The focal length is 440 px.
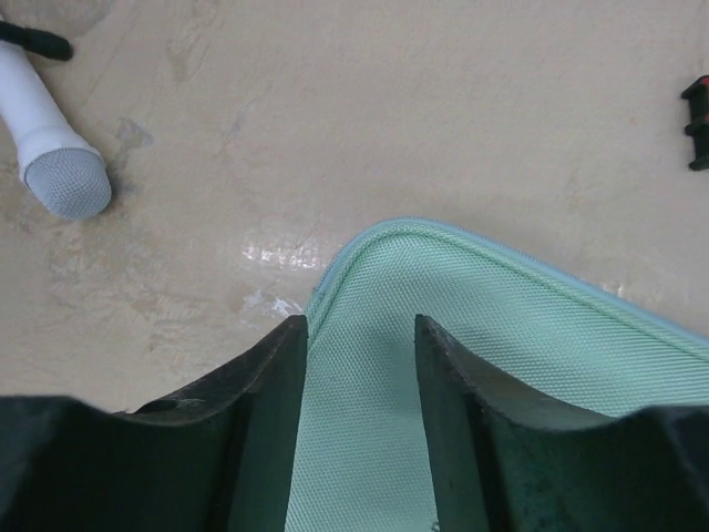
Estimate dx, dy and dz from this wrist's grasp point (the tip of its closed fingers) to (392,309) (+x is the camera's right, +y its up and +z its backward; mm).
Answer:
(14, 2, -36)

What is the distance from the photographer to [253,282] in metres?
0.290

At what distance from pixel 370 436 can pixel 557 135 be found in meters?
0.205

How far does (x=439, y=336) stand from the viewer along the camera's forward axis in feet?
0.391

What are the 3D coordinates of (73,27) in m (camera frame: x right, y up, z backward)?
(-0.221, 0.187, -0.328)

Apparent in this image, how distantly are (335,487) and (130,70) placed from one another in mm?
317

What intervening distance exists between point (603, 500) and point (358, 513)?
6.45 inches

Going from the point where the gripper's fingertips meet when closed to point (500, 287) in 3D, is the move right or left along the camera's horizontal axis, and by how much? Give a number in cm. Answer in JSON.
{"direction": "right", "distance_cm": 5.9}

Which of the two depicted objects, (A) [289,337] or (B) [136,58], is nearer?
(A) [289,337]

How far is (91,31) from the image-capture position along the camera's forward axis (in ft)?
1.066

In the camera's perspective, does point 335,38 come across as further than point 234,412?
Yes

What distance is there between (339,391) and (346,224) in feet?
0.412

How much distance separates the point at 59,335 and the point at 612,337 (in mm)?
352

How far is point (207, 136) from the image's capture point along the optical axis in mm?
303

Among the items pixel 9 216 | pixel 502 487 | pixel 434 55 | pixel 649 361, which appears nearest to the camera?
pixel 502 487

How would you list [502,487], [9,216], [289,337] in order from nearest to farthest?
[502,487] → [289,337] → [9,216]

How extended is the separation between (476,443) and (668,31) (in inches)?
11.71

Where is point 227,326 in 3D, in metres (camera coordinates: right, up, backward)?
(-0.091, -0.036, -0.291)

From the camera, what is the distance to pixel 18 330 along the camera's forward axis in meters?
0.320

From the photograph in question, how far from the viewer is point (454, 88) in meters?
0.274

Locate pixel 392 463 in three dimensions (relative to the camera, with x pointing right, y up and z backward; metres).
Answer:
(0.012, -0.081, -0.184)

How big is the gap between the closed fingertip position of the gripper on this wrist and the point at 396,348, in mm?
41

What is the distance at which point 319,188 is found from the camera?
28.6 centimetres

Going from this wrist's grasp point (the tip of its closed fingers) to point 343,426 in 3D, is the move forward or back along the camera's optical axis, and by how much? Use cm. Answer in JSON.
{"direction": "forward", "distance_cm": 3.6}

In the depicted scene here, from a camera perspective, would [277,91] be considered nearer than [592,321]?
No

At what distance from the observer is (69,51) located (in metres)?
0.323

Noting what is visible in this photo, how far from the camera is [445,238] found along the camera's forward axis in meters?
0.184
